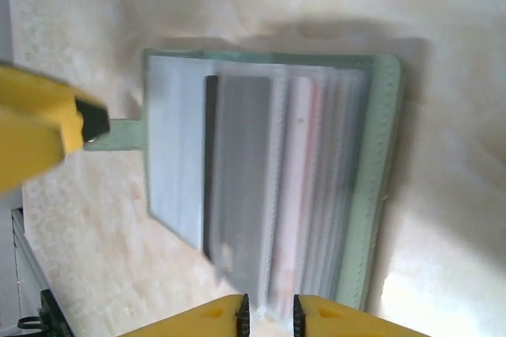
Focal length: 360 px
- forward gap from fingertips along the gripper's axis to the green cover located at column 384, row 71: 4.3 centimeters
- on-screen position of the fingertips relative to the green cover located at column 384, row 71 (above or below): below
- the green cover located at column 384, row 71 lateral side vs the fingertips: right
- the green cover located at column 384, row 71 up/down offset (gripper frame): 5.5 centimeters up
